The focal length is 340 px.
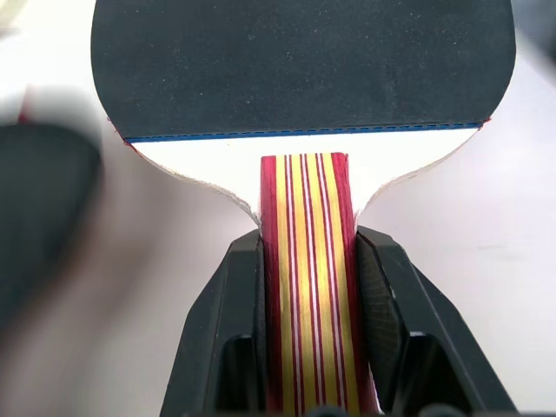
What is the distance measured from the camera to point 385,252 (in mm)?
76

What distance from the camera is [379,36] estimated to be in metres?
0.114

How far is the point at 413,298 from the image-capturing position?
65 mm

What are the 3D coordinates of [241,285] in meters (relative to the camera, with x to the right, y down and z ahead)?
(-0.006, 0.015, 0.068)

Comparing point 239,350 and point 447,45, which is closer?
point 239,350

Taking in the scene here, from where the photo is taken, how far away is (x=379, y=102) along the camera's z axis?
0.110 meters

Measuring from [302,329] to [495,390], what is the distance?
0.037m

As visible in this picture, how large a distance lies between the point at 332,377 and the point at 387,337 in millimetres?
17

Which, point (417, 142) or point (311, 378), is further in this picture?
point (417, 142)

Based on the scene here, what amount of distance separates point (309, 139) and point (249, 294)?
58 millimetres

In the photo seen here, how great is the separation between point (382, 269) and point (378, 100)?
63mm

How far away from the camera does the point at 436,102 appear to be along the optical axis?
4.30 inches

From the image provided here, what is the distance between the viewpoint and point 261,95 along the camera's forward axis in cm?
11.1

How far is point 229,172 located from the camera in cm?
10.4

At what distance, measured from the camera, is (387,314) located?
0.066m

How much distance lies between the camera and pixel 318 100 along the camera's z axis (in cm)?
11.1

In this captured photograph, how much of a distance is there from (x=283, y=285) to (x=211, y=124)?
5.7 cm

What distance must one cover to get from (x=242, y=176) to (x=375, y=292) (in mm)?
51

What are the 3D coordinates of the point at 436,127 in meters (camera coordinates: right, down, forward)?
(0.052, -0.026, 0.108)

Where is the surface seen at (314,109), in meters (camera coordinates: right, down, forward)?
(0.013, -0.032, 0.110)
